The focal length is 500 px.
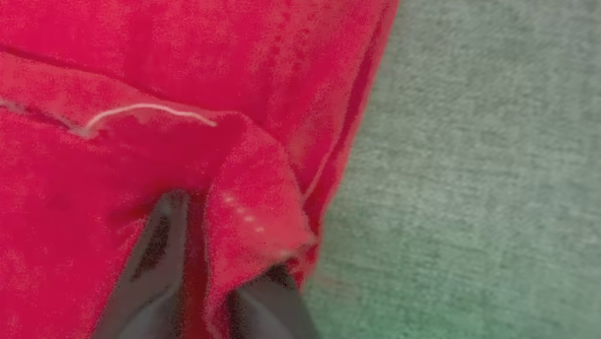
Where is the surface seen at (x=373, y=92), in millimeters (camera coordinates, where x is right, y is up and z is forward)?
(14, 15, 100)

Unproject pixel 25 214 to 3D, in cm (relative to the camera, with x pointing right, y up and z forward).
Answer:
(-5.2, -0.9, 8.9)

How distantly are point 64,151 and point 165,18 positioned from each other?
3.2 centimetres

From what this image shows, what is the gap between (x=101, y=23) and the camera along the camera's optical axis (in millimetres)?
91

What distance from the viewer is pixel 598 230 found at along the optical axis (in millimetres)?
101

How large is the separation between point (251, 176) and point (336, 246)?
22 millimetres

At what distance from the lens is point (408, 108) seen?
100mm

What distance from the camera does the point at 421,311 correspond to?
98 millimetres

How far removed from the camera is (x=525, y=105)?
0.10m

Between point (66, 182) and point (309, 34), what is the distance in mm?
54

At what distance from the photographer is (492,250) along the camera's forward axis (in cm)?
9.9

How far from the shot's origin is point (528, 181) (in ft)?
0.33

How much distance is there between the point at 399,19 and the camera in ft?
0.33

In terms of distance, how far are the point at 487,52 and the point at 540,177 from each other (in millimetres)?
25

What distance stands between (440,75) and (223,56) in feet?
0.14

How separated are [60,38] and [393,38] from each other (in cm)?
6.6

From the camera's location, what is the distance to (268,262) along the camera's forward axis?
7.8 cm

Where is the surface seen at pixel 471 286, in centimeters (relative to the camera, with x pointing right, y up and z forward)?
(3.0, -2.0, 9.9)
